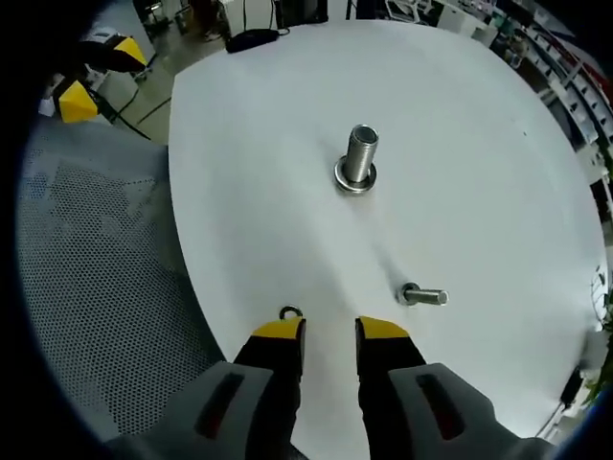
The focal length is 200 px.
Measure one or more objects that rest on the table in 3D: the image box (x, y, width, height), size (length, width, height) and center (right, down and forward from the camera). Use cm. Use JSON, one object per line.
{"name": "silver metal bolt", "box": [397, 283, 52, 23], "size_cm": [1.8, 1.2, 6.5], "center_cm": [7.9, 4.7, 12.2]}
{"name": "silver metal bolt", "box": [334, 125, 44, 69], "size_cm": [3.4, 2.6, 6.8], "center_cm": [3.9, -4.8, 14.8]}

